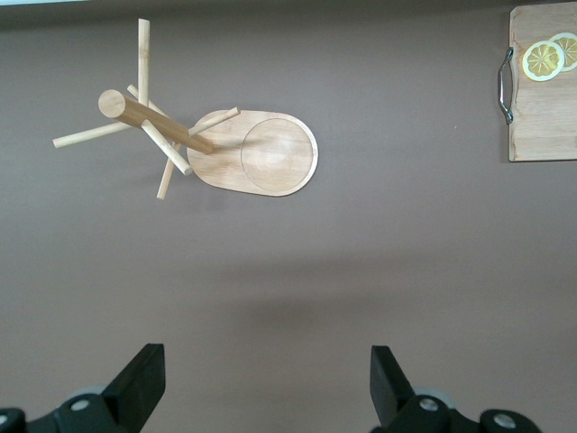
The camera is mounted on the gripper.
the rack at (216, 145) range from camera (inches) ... 22.8
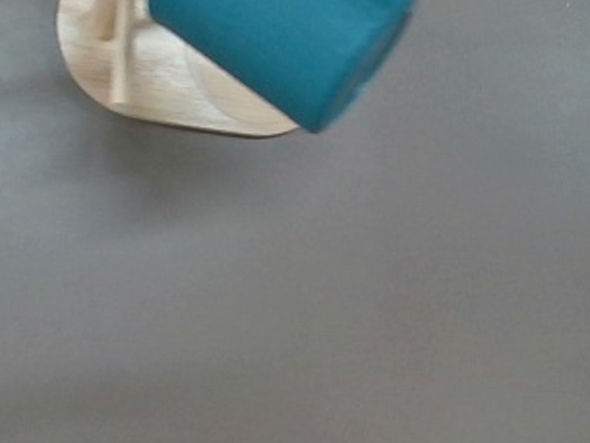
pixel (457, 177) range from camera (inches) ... 25.9
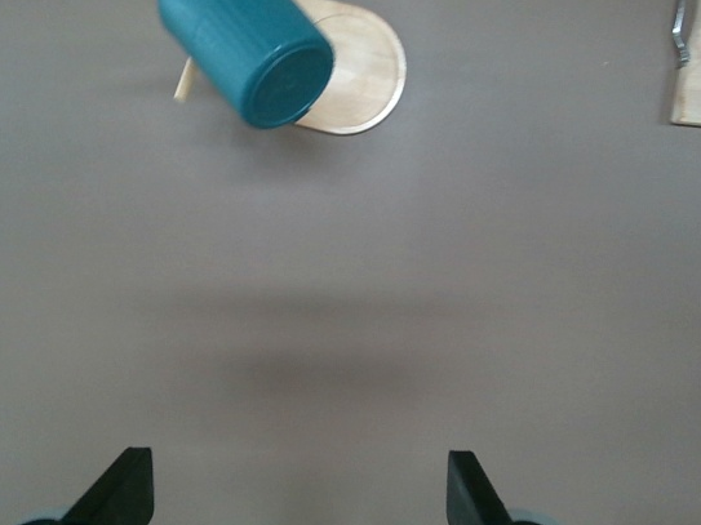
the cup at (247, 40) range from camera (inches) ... 11.7
